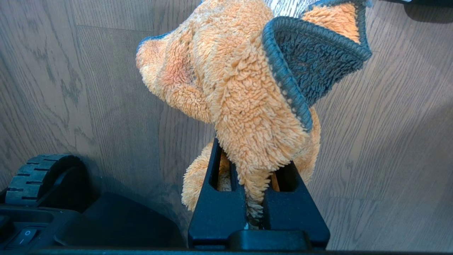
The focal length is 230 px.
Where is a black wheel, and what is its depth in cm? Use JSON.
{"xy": [33, 180], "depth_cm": 36.4}
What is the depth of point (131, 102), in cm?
41.8
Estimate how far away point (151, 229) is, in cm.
46.1
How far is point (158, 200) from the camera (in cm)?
50.8
